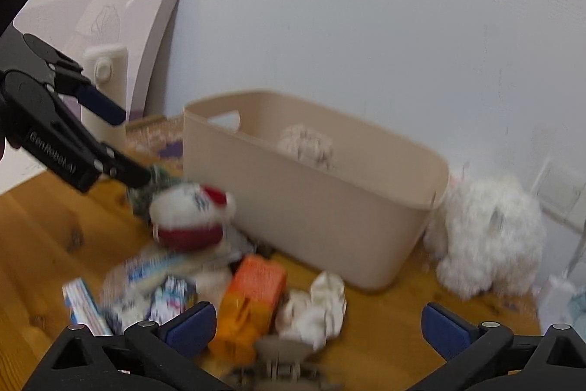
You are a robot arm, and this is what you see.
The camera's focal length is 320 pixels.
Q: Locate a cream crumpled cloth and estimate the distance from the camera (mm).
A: (x=317, y=312), 241mm
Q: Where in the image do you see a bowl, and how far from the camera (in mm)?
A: Not in the image.
